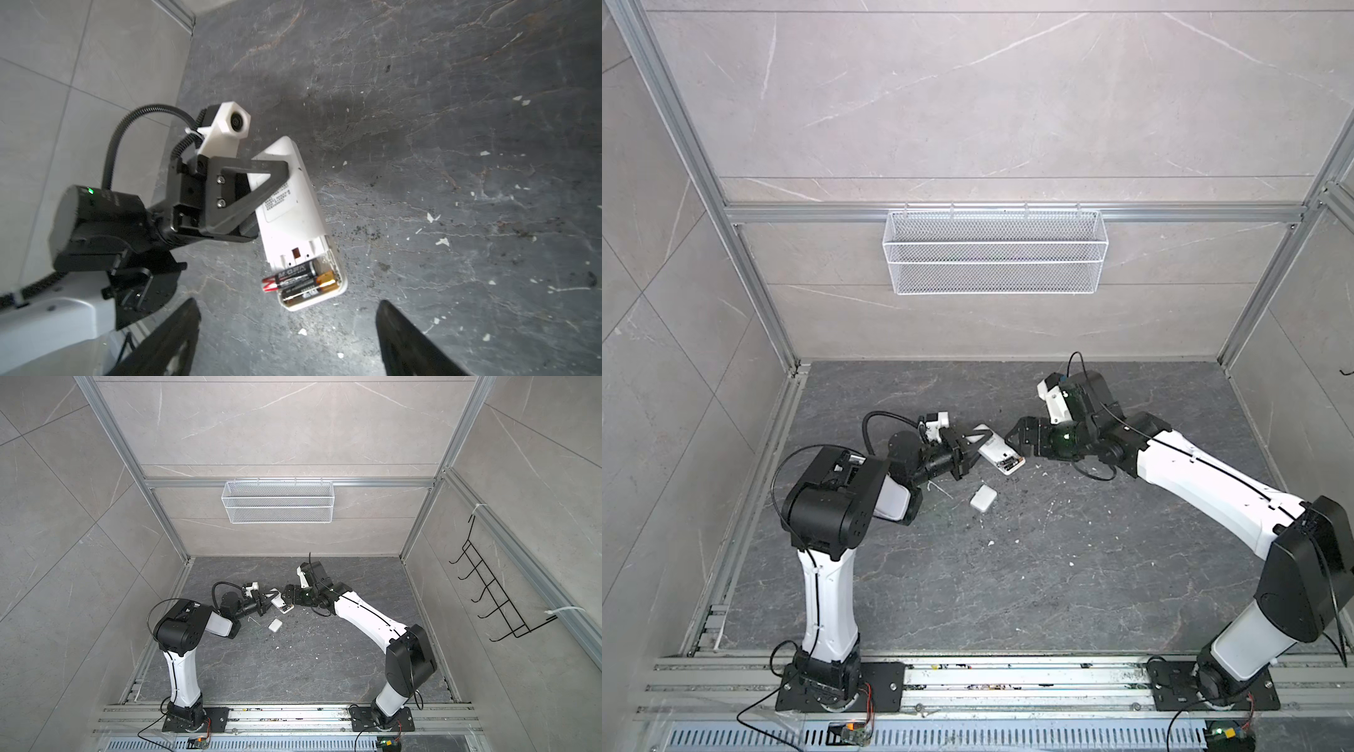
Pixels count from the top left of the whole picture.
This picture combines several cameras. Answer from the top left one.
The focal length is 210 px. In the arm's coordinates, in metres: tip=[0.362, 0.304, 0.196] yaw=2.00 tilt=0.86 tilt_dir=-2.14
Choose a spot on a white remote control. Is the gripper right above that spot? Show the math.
White remote control: at (293, 208)
Going straight down, the gripper lands at: (329, 286)
Offset right in the picture ≈ -0.026 m
Offset up in the picture ≈ 0.051 m
Picture right, in the arm's axes = (cos(yaw), sin(yaw)) = (cos(2.00), sin(2.00)) = (-0.416, 0.909)
Picture up, in the arm's axes = (-sin(yaw), cos(yaw)) = (-0.909, -0.416)
Move = offset right * picture right + offset up * picture up = -0.026 * (-0.416, 0.909) + 0.051 * (-0.909, -0.416) = (-0.036, -0.045) m
Target = tip + move = (0.362, 0.304) + (-0.036, -0.045) = (0.326, 0.259) m
Distance to move = sqrt((-0.036)^2 + (-0.045)^2) = 0.058 m
Lined up (within 0.02 m)? 0.058 >= 0.02, so no
